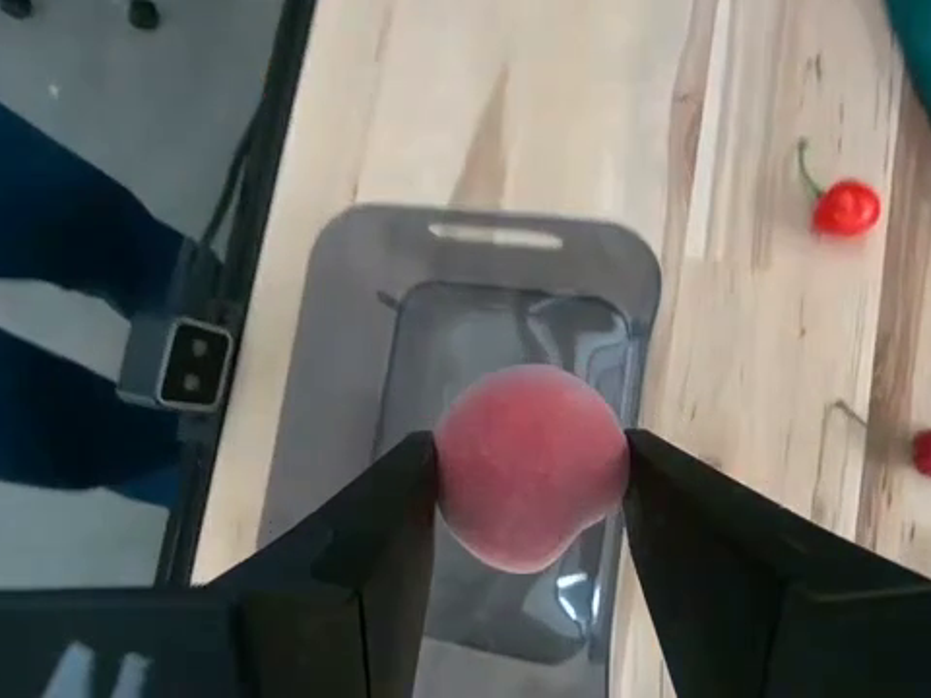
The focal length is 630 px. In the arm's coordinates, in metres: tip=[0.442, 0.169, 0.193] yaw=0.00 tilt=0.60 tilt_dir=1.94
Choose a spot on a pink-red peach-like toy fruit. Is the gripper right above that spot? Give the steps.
Pink-red peach-like toy fruit: at (530, 464)
Where the gripper would land: (538, 456)
Gap right in the picture ≈ 0.000 m
Gap up in the picture ≈ -0.002 m
Picture right, in the arm's axes = (cos(yaw), sin(yaw)) = (cos(0.00), sin(0.00)) = (1.000, 0.000)
Picture up, in the arm's axes = (-sin(yaw), cos(yaw)) = (0.000, 1.000)
Move = gap right · picture right + gap up · picture up = 0.000 · (1.000, 0.000) + (-0.002) · (0.000, 1.000) = (0.000, -0.002) m
Target = tip + move = (0.442, 0.169) + (0.000, -0.002) = (0.442, 0.167) m
Distance to move = √(0.000² + (-0.002)²) = 0.002 m
Lined up (within 0.02 m)? 0.002 < 0.02, so yes
